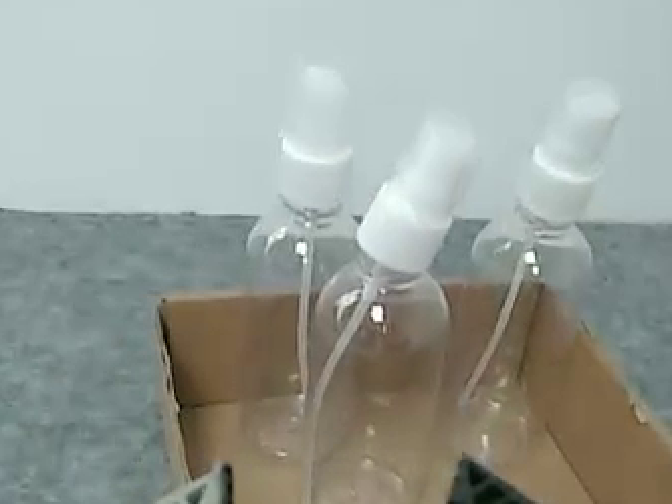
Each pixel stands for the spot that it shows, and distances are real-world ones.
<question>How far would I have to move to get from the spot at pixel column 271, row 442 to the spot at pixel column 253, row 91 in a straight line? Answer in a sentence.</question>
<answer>A string stretched from the spot at pixel column 271, row 442 to the spot at pixel column 253, row 91 would measure 222 millimeters.</answer>
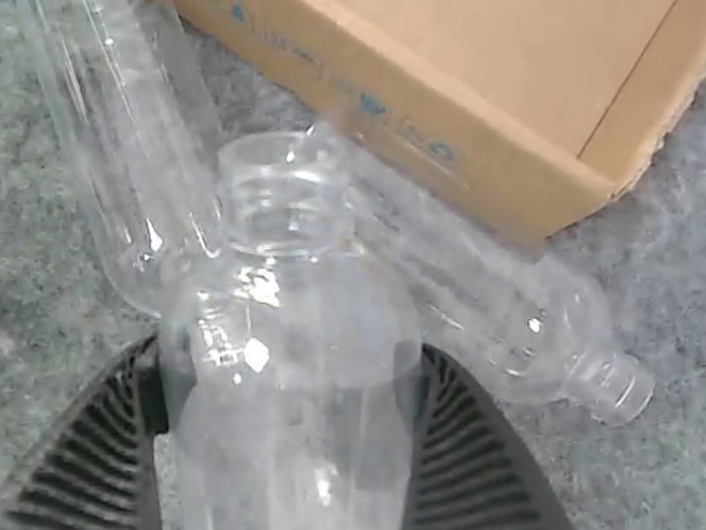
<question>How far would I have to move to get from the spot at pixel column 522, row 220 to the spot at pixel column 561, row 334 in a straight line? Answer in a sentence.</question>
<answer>A string stretched from the spot at pixel column 522, row 220 to the spot at pixel column 561, row 334 would measure 38 millimeters.</answer>
